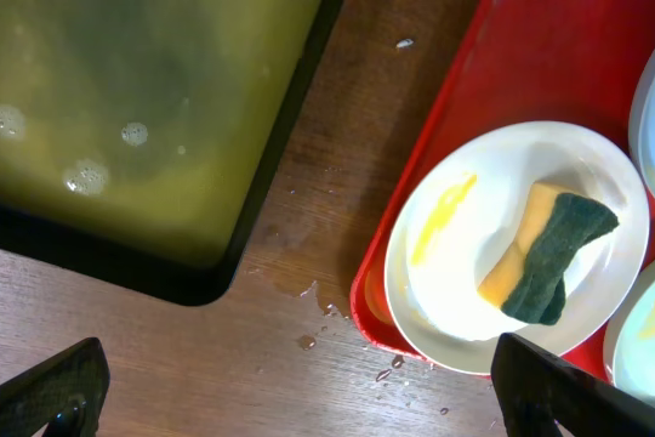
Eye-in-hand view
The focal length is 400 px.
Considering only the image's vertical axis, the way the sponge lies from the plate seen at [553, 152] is down.
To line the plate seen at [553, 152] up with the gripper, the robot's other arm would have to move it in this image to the left.
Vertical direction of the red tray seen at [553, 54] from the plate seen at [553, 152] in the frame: up
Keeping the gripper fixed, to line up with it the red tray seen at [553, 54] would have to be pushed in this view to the left.
